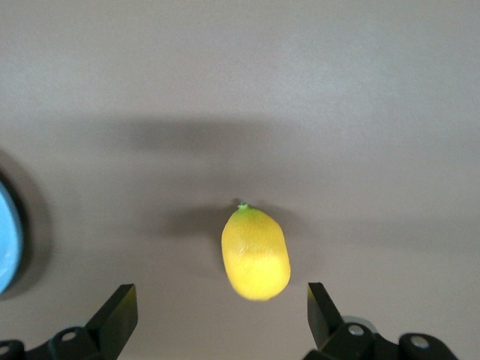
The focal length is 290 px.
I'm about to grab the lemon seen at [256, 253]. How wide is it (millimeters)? 57 mm
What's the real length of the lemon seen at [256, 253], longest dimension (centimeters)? 8.8 cm
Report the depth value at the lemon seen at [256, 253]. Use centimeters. 24.2 cm
